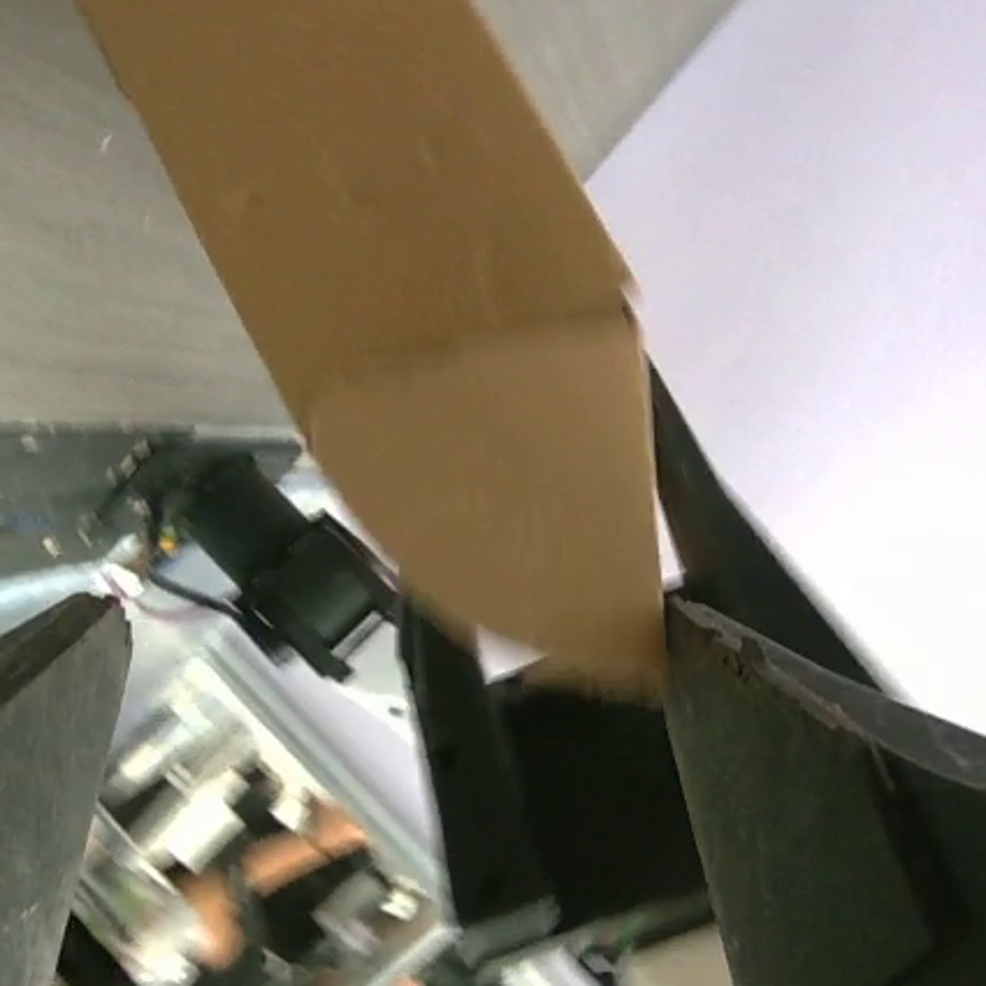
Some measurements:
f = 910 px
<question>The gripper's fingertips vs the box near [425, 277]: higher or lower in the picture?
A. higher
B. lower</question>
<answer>B</answer>
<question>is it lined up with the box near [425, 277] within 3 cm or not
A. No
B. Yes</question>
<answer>A</answer>
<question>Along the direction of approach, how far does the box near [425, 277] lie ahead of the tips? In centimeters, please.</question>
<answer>2.4 cm</answer>
